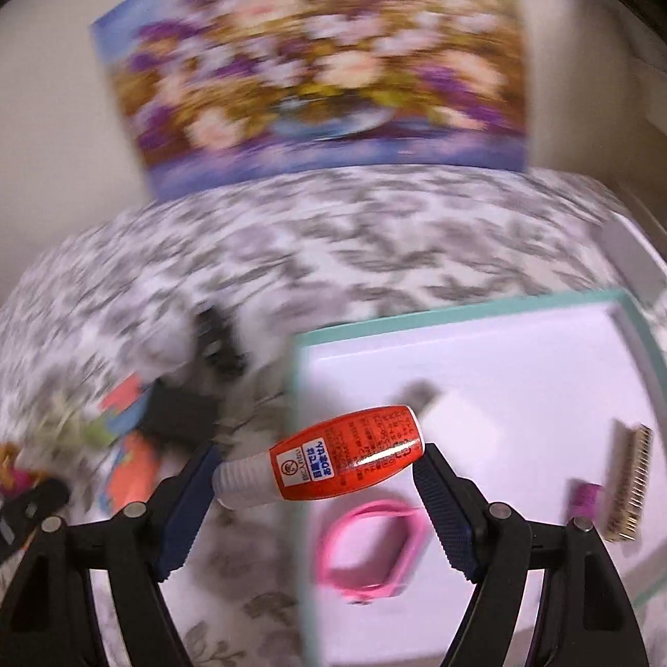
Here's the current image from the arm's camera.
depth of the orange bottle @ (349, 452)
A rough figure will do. 10 cm
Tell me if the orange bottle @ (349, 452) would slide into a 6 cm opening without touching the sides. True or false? True
